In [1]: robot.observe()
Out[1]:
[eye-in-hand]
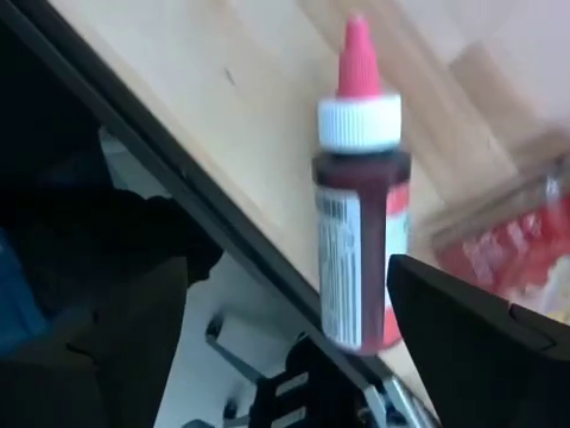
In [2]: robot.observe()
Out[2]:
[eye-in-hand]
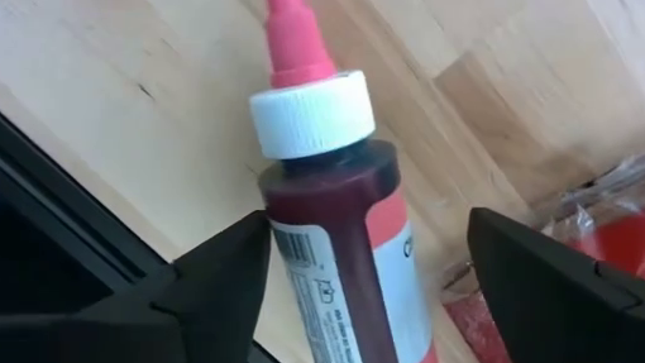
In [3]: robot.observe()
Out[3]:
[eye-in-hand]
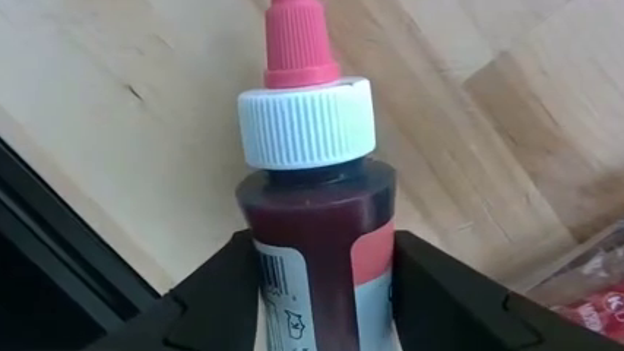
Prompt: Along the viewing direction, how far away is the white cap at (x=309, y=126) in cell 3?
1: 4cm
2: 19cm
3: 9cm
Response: 3: 9cm

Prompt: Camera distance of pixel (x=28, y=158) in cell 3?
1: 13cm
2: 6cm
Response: 1: 13cm

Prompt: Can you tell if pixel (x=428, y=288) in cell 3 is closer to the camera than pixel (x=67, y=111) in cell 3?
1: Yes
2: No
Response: 1: Yes

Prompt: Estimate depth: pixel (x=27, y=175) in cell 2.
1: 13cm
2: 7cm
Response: 1: 13cm

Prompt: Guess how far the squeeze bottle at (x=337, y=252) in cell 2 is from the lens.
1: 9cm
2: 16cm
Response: 1: 9cm

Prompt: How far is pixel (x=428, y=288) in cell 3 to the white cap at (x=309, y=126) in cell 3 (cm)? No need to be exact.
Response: 4cm

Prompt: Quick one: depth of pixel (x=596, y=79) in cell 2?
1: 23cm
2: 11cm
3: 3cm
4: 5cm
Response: 2: 11cm

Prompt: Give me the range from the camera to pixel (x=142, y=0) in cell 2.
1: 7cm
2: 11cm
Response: 2: 11cm

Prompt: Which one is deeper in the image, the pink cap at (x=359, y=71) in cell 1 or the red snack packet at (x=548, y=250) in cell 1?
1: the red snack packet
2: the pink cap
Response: 1: the red snack packet

